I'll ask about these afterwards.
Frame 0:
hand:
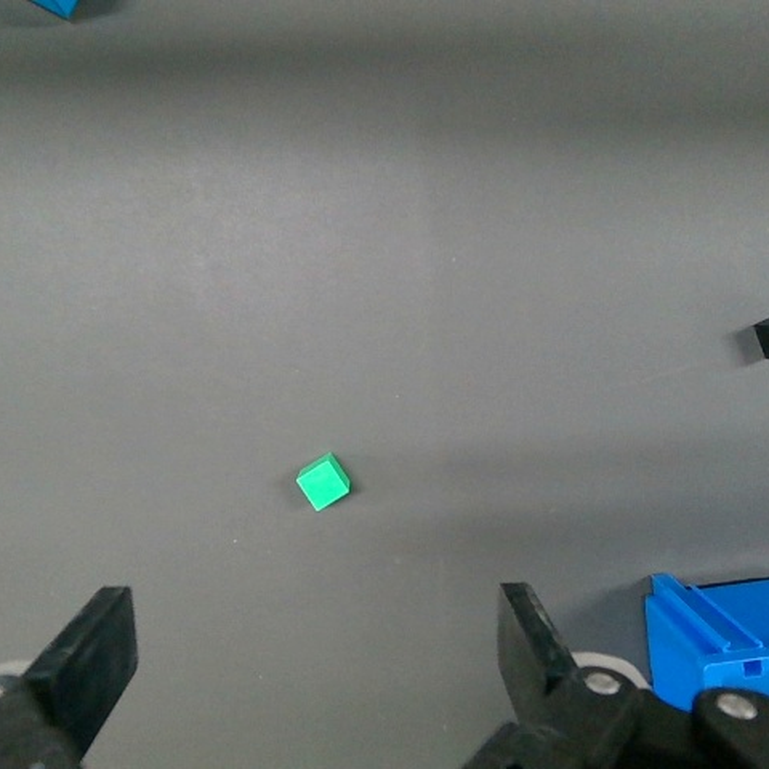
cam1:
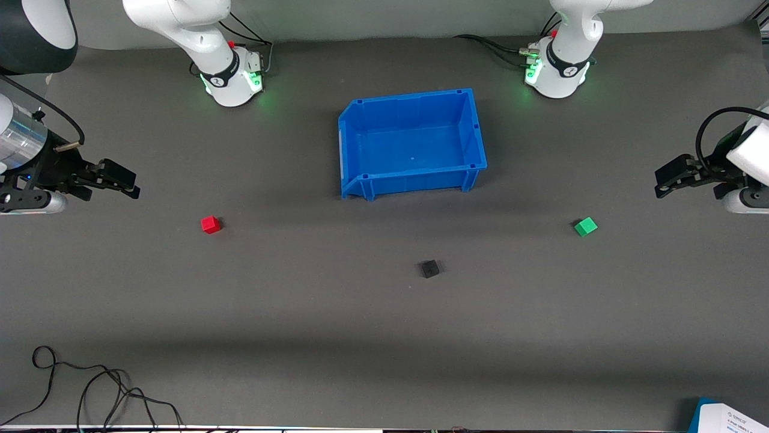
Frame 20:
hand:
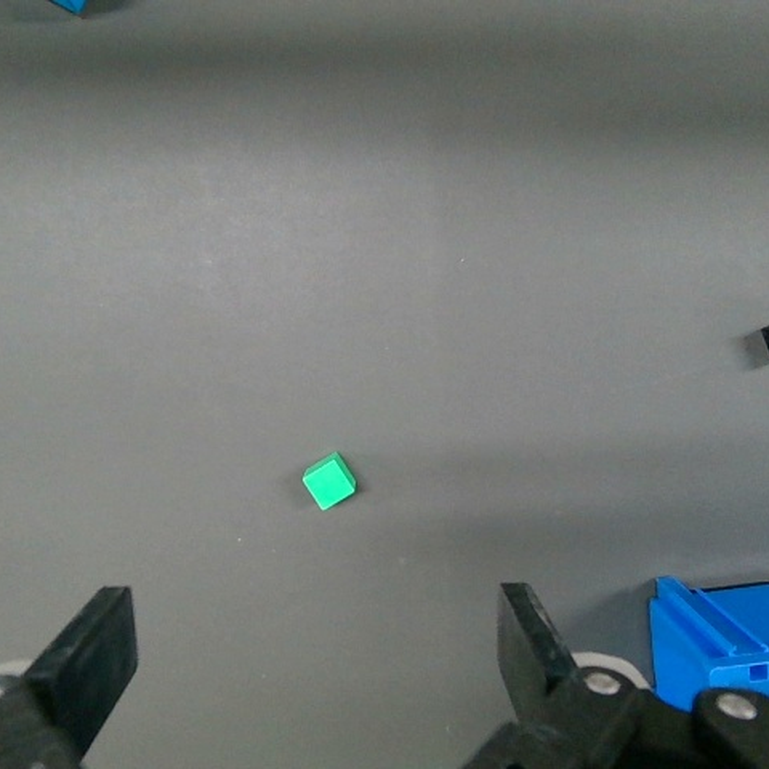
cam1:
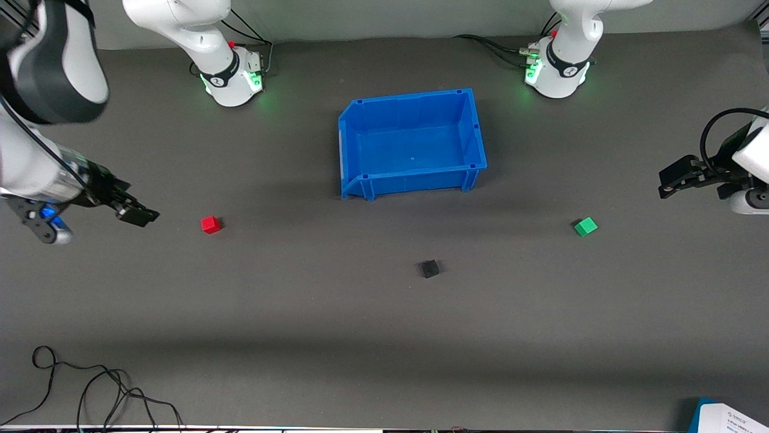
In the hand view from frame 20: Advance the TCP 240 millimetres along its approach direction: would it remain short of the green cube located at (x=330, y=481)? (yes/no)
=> Yes
